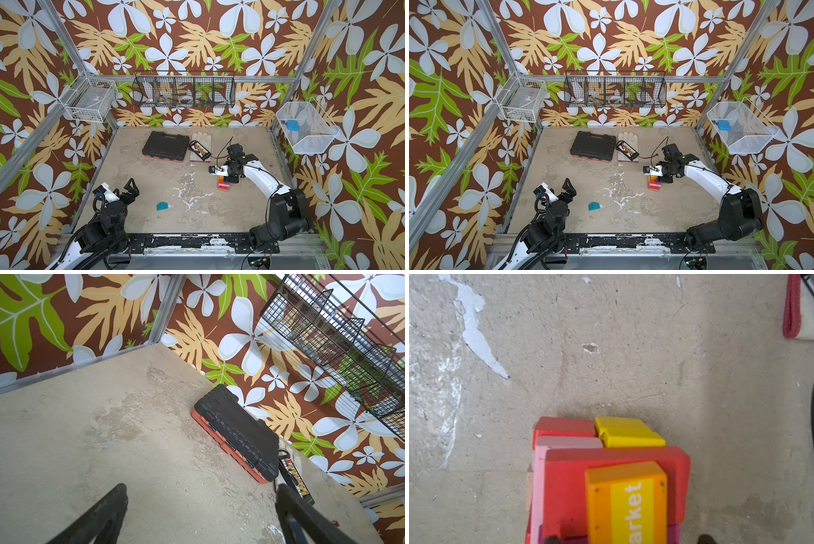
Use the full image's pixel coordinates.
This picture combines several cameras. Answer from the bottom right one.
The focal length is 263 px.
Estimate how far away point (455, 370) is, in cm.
15.1
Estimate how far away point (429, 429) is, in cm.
15.3
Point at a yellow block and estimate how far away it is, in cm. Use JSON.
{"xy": [629, 432], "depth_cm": 12.8}
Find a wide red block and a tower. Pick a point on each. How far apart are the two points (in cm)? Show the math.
Wide red block: pixel (571, 490), depth ≈ 10.1 cm
Tower: pixel (605, 494), depth ≈ 9.0 cm
Difference in the image plane ≈ 1.4 cm
Depth difference = 10.1 - 9.0 = 1.1 cm
Straight-line distance = sqrt(difference in the image plane^2 + depth difference^2) = sqrt(1.4^2 + 1.1^2) = 1.8 cm
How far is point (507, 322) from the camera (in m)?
0.153
